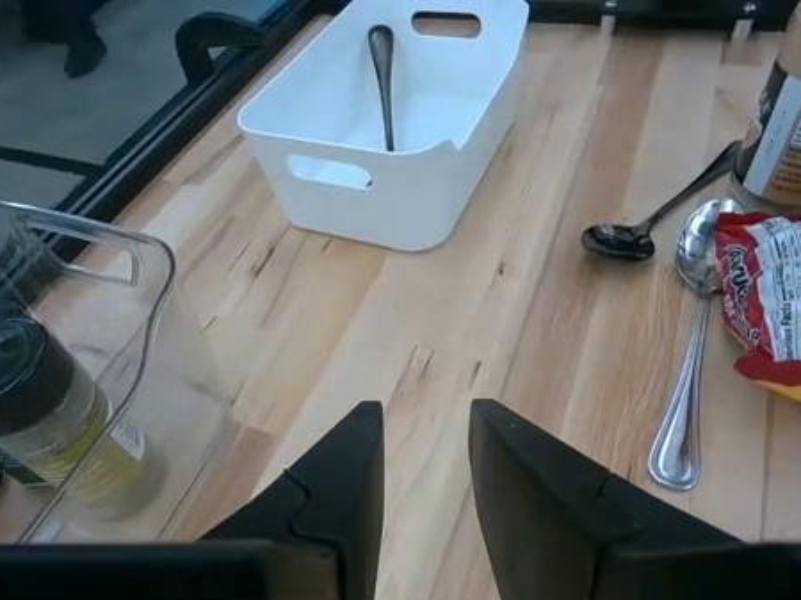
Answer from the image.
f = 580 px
- If the camera rolled a half turn around its lens axis, which side of the image would the dark-lidded jar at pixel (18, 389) be on, right or left?
a. right
b. left
- a
- In a left-to-right mirrored copy of this picture, which half holds the dark-lidded jar: left or right?
a. right
b. left
- a
